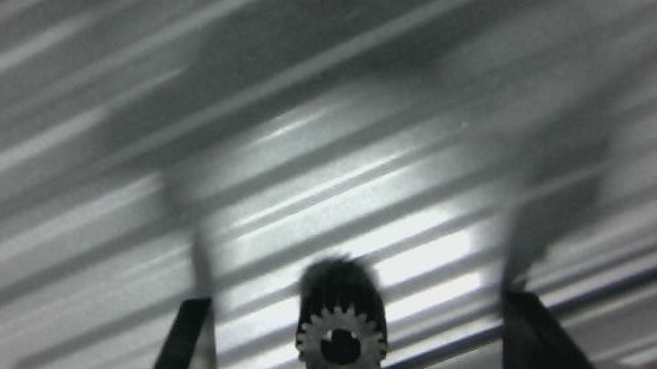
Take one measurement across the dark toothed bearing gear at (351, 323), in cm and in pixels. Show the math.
Physical size ≈ 2.1 cm
Edge pixels: (298, 323), (385, 323)
Apparent size = 385 − 298 = 87 px
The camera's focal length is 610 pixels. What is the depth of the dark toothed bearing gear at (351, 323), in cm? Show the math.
Distance = focal length × physical size ÷ apparent size = 610 × 2.1 ÷ 87 = 14.7 cm
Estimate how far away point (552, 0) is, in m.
0.132
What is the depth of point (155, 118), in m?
0.143
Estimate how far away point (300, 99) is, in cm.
14.0
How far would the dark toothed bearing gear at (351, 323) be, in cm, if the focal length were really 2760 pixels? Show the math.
Distance = focal length × physical size ÷ apparent size = 2760 × 2.1 ÷ 87 = 66.6 cm
